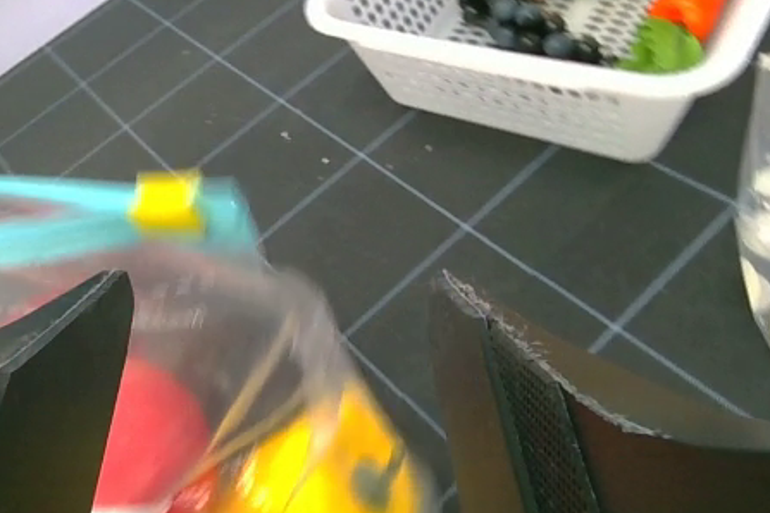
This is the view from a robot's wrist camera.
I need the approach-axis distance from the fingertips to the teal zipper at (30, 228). Approximately 0.6 in
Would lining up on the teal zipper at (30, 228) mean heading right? No
